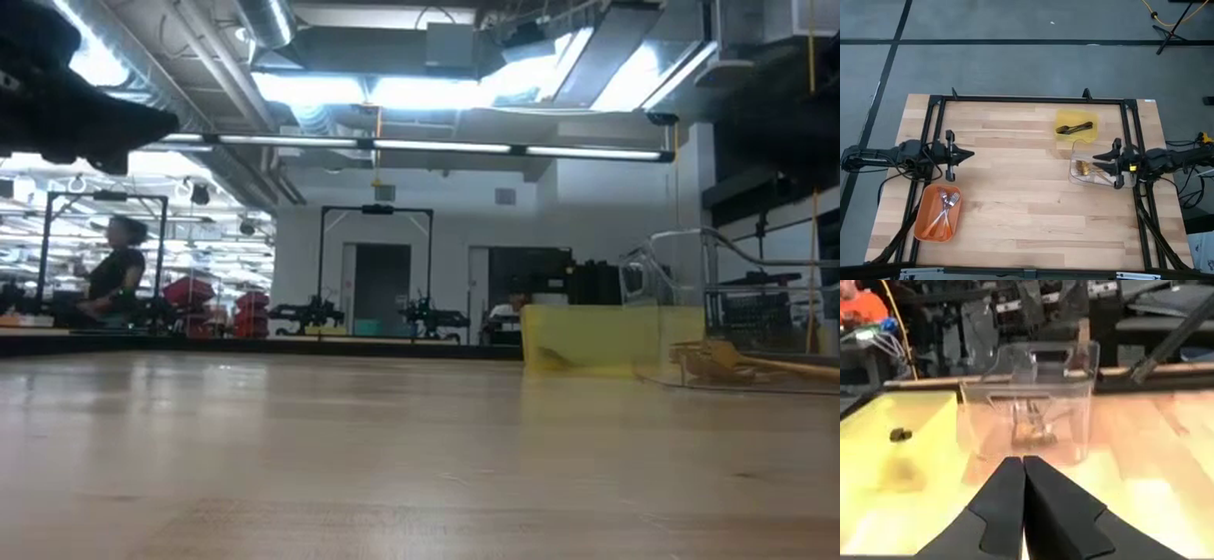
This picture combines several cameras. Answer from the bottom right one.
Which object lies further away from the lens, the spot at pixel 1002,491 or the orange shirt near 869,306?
the orange shirt near 869,306

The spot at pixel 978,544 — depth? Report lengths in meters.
0.061 meters

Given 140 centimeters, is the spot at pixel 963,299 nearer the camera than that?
no

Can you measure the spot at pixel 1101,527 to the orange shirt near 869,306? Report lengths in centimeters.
299.1 centimeters

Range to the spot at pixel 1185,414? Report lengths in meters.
0.651 meters

